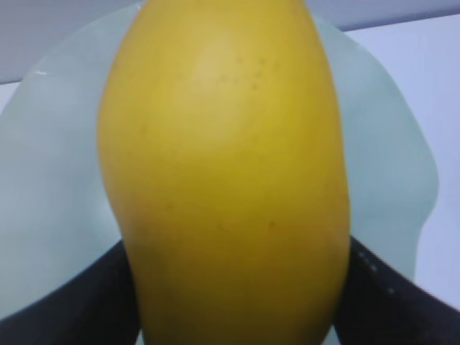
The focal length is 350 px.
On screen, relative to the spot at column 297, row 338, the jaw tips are higher.
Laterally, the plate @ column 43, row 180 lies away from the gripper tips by 10 cm to the left.
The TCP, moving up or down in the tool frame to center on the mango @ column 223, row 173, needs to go 5 cm up.
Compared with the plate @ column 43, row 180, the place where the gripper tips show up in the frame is lower.
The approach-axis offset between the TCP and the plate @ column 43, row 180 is 7 cm.
